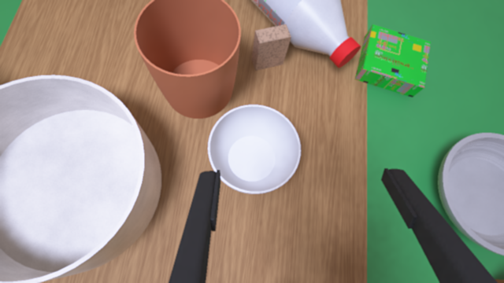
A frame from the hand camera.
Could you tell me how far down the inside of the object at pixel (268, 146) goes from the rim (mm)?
37
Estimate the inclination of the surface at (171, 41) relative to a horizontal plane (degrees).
86
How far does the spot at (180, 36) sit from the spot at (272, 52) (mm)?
94
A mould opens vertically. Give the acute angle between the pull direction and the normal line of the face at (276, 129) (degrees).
64
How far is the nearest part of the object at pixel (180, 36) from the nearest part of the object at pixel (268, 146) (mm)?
16
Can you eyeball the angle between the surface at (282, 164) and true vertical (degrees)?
36
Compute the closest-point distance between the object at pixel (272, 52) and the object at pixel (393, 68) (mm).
83
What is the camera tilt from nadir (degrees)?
19
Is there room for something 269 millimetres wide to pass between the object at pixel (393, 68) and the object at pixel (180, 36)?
no
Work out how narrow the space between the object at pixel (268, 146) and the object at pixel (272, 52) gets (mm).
61
